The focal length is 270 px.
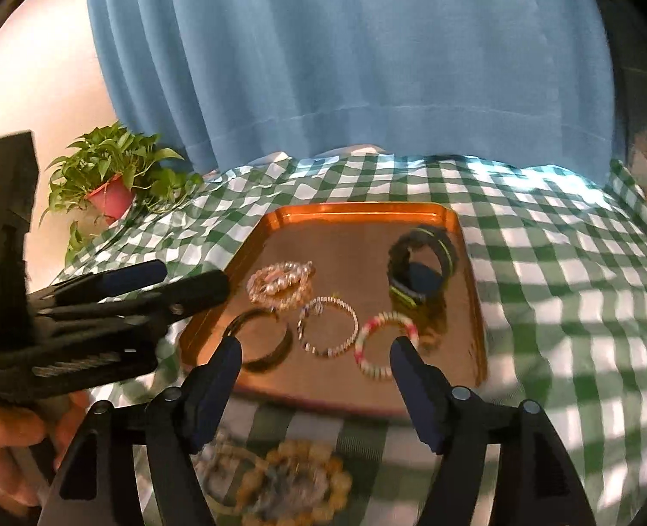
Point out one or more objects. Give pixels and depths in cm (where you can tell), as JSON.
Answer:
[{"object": "dark bangle", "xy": [259, 338]}, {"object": "potted plant", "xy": [110, 185], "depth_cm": 47.2}, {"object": "orange tray", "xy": [474, 306], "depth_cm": 18.5}, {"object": "blue curtain", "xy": [360, 64], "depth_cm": 38.4}, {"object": "yellow bead bracelet", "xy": [293, 478]}, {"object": "thin beaded bracelet", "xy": [328, 327]}]

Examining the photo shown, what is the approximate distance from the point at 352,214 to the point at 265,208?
138mm

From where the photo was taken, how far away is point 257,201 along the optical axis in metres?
0.427

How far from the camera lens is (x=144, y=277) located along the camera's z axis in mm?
164

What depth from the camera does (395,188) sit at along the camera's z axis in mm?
376

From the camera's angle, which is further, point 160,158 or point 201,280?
point 160,158

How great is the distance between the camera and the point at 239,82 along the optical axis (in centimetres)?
46.9

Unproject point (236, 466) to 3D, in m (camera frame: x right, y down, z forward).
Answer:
(-0.057, 0.134, 0.130)

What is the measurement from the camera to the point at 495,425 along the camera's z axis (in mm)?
57

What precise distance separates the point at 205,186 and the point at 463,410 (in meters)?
0.661

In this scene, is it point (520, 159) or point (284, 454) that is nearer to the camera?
point (284, 454)

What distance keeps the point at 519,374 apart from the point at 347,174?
41.0cm

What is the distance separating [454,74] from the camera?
0.299 meters

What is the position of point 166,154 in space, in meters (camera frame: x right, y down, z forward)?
(-0.383, -0.270, 0.532)

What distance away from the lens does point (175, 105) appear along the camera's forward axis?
0.488m

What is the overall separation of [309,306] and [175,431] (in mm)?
183

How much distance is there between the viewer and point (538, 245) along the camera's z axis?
0.738ft

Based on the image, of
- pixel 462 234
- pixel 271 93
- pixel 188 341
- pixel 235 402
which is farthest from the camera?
pixel 271 93
